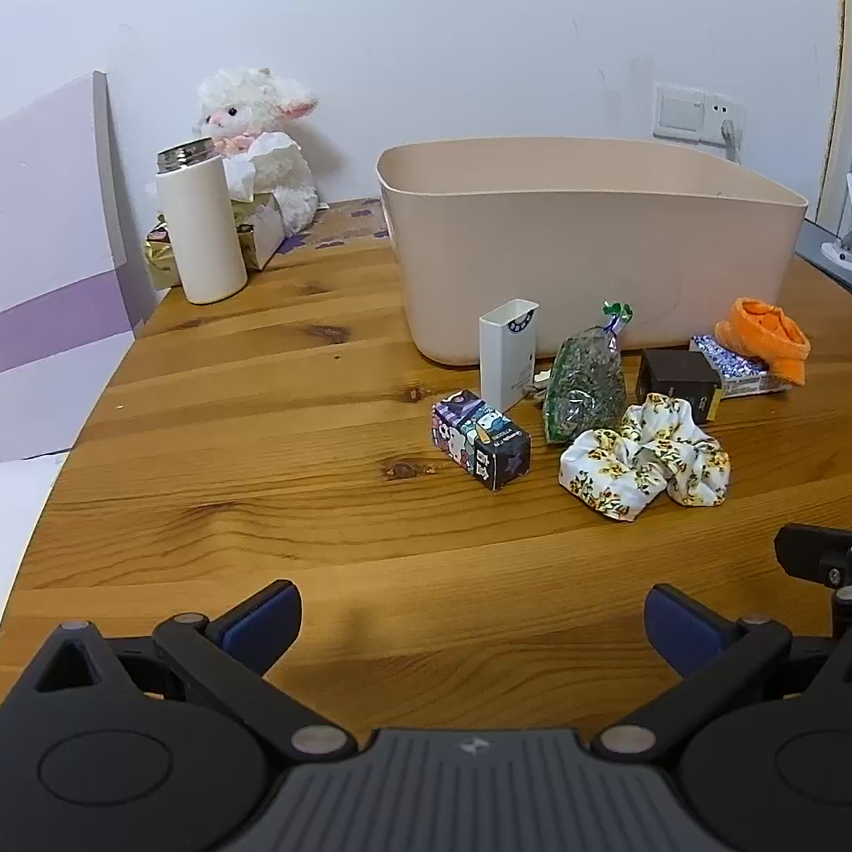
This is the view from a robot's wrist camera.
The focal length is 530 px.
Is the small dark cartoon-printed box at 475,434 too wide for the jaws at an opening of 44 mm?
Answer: no
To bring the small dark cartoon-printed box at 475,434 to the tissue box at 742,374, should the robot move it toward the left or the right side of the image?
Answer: right
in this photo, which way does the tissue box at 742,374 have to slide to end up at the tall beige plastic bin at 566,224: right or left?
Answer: left
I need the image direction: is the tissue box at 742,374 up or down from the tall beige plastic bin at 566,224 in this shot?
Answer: down
